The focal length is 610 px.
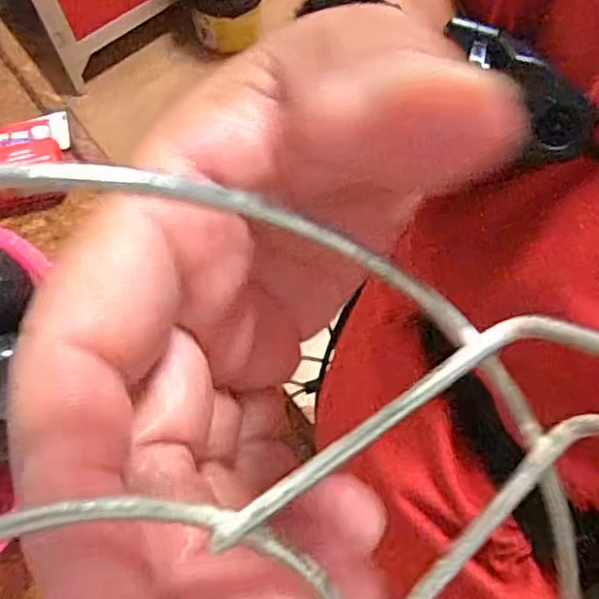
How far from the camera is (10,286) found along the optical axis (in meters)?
0.442

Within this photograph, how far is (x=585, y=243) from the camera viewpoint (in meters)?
0.184

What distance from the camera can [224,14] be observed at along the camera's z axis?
4.388ft

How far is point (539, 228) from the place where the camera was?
0.633 feet

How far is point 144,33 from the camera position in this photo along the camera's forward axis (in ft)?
4.719

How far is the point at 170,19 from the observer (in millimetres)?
1457

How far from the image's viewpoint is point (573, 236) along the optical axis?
18.6 centimetres

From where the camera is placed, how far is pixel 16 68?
597mm

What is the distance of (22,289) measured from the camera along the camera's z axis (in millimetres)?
444

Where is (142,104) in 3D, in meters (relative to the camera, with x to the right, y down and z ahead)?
(-0.434, -0.544, 1.588)
